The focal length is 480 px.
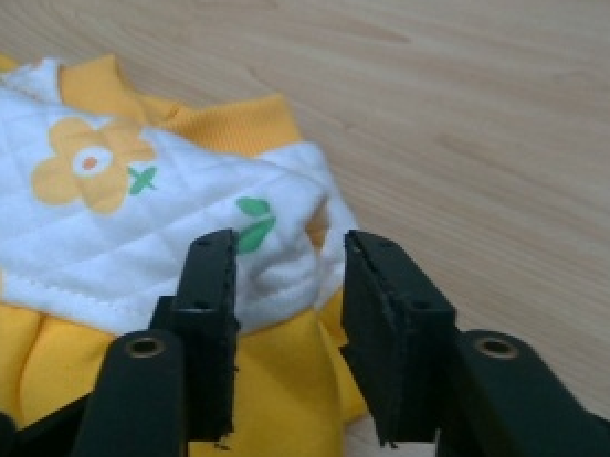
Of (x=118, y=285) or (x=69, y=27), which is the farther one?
(x=69, y=27)

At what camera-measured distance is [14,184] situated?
0.308 ft

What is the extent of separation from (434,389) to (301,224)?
46mm

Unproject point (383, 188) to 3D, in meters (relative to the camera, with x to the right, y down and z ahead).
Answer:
(0.028, -0.015, 0.182)

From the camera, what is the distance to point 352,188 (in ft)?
0.60

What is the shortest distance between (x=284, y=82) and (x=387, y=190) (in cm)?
7.4

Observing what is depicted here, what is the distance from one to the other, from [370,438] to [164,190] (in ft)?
0.29

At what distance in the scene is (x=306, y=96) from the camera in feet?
0.69

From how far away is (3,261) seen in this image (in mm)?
90

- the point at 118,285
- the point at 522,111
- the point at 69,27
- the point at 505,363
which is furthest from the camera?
the point at 69,27

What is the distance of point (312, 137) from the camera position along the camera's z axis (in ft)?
0.65

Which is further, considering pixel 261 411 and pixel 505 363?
pixel 261 411

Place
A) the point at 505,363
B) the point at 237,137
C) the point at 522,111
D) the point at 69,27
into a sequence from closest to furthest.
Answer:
the point at 505,363, the point at 237,137, the point at 522,111, the point at 69,27

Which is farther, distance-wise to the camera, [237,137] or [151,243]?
[237,137]

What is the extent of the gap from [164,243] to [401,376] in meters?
0.05

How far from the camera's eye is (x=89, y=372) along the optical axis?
0.286 feet

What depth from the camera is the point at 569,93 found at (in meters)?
0.21

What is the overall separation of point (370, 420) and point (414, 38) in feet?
0.57

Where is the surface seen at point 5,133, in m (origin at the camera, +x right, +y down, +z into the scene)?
(-0.066, -0.021, 0.099)

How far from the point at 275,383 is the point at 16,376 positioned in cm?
5.2

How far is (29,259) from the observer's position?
0.294 ft

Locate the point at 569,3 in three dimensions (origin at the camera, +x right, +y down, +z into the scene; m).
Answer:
(0.123, -0.106, 0.244)

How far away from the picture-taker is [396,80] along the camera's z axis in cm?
21.6
